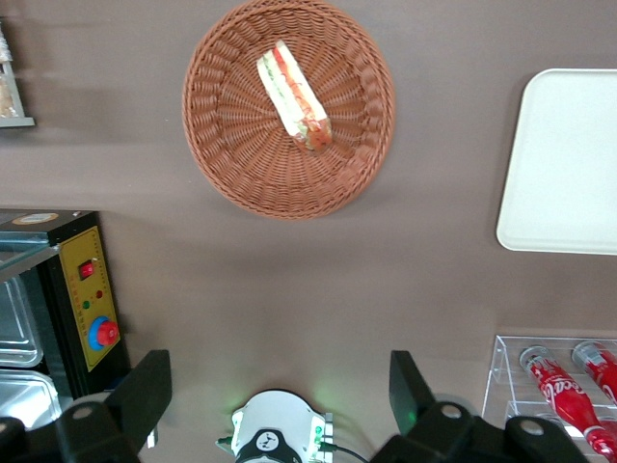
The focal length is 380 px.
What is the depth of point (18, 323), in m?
0.596
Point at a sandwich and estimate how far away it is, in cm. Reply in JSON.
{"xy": [292, 94], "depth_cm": 46.0}
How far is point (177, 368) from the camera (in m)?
0.746
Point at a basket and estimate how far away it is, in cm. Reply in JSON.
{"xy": [231, 145], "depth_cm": 57.4}
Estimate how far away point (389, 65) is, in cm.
52.5
